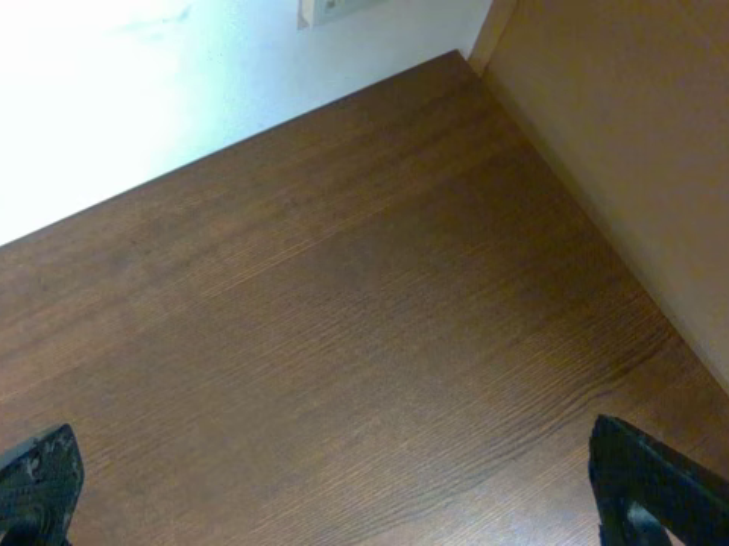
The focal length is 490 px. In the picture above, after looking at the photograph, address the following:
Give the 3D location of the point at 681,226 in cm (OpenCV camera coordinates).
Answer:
(30.9, -4.6, 51.2)

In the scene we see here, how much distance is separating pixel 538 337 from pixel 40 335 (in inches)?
19.13

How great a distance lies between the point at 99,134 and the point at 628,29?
491 millimetres

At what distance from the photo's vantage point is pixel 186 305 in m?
0.47

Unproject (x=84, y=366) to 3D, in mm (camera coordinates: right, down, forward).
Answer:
(-260, 87, 432)

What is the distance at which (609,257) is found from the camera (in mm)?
562

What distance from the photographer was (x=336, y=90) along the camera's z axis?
559mm

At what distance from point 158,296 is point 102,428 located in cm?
13.0

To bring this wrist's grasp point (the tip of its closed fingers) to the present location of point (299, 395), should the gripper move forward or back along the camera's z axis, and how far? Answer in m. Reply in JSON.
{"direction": "forward", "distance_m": 0.363}

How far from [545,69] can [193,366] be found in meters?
0.50

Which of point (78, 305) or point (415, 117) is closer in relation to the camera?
point (78, 305)

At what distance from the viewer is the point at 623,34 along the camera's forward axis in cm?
48.5

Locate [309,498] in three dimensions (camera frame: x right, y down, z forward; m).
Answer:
(-0.049, 0.198, 0.429)

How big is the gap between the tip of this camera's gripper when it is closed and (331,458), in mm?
374

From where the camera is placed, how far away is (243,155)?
53.2 centimetres

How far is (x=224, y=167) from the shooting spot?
523mm

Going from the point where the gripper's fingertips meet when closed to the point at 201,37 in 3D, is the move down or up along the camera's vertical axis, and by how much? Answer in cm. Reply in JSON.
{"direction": "up", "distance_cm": 22.2}

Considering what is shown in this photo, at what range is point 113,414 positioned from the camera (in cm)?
42.3

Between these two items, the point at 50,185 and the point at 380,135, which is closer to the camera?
the point at 50,185

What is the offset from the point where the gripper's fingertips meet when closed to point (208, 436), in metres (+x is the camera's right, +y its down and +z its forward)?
(-0.131, 0.112, 0.337)

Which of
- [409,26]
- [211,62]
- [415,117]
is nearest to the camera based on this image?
[211,62]

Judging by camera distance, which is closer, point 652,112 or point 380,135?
point 652,112

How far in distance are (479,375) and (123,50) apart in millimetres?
417

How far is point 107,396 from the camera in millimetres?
427

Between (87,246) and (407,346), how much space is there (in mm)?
336

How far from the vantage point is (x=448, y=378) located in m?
0.49

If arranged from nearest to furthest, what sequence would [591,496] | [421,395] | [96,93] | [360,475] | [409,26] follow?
1. [591,496]
2. [96,93]
3. [360,475]
4. [421,395]
5. [409,26]
